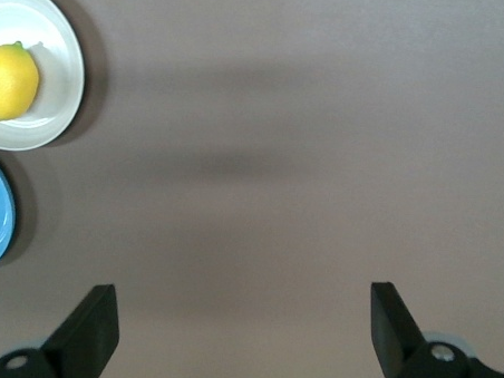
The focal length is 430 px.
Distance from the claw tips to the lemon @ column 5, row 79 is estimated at 41.2 centimetres.
